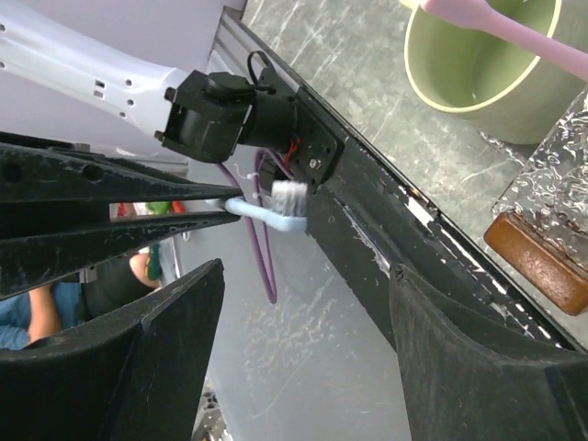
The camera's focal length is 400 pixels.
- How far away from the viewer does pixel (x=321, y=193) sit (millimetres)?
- It's about 442 millimetres away.
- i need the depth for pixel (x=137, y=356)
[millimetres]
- Maybe 82 millimetres.
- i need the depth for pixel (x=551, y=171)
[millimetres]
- Approximately 194 millimetres.
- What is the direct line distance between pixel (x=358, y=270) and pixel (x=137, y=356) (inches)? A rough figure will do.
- 13 inches or so.
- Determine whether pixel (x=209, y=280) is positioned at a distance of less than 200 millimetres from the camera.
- Yes
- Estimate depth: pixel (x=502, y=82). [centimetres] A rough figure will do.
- Somewhere near 28 centimetres.
